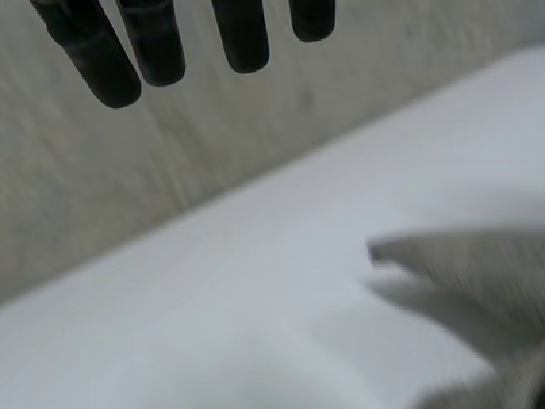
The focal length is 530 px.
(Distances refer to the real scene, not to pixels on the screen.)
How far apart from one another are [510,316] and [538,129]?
1.096 ft

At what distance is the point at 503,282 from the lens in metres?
0.30

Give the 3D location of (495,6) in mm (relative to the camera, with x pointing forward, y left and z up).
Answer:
(857, -370, 329)

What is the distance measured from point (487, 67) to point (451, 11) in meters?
0.12

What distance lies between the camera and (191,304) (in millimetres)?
481

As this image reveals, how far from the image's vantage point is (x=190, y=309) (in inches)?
18.67

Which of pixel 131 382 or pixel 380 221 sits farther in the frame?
pixel 380 221

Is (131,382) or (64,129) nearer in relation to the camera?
(131,382)

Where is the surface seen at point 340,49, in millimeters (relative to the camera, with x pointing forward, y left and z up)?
(752, -97, 218)

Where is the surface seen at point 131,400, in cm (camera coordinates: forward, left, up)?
(38.7, 10.1, -14.1)

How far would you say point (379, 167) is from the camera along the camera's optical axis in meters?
0.62

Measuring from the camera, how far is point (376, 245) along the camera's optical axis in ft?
1.18

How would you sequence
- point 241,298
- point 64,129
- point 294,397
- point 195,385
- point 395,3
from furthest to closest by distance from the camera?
1. point 395,3
2. point 64,129
3. point 241,298
4. point 195,385
5. point 294,397

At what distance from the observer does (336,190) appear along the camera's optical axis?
1.967ft

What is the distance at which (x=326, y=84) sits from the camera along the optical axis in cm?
75.5

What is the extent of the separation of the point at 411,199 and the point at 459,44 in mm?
448

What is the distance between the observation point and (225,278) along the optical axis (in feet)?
1.65

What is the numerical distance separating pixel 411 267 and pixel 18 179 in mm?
465

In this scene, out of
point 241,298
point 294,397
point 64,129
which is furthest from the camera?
point 64,129

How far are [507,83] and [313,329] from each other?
55.2 cm

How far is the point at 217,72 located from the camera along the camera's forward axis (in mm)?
684

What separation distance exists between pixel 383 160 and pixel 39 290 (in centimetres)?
43.1

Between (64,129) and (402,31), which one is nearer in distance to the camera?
(64,129)
